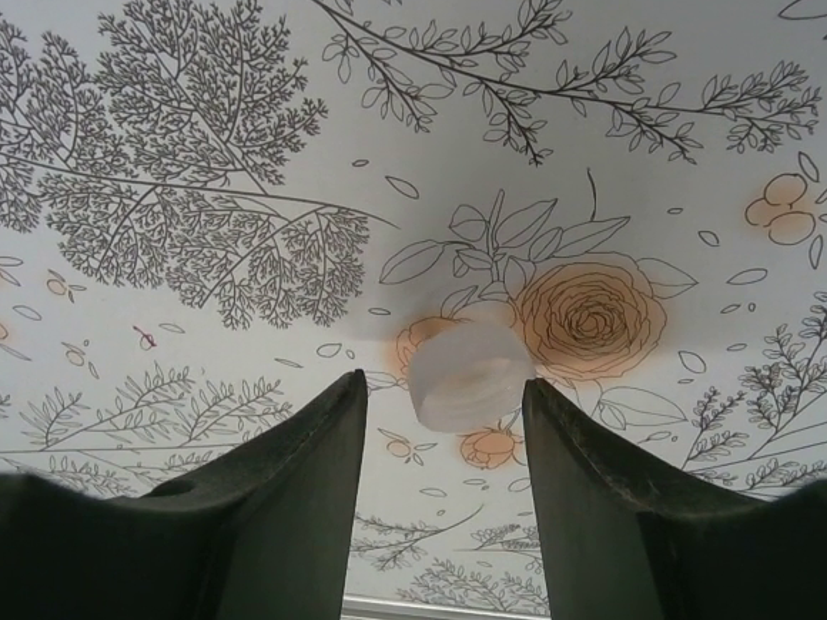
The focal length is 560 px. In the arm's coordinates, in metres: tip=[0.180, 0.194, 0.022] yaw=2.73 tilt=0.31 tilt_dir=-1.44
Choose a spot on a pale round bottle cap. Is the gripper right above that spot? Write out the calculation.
Pale round bottle cap: at (465, 375)
Going straight down, the gripper lands at: (443, 387)
Offset right in the image ≈ 0.007 m
Offset up in the image ≈ 0.009 m
Image right, in the arm's axes = (cos(yaw), sin(yaw)) = (cos(2.73), sin(2.73)) = (-0.916, 0.400)
Image up, in the arm's axes = (-sin(yaw), cos(yaw)) = (-0.400, -0.916)
Move = offset right · image right + offset up · image up = 0.007 · (-0.916, 0.400) + 0.009 · (-0.400, -0.916) = (-0.010, -0.005) m
Goal = tip + move = (0.180, 0.194) + (-0.010, -0.005) = (0.170, 0.189) m
Distance to move = √((-0.010)² + (-0.005)²) = 0.011 m
Lined up (within 0.02 m)? 0.011 < 0.02, so yes
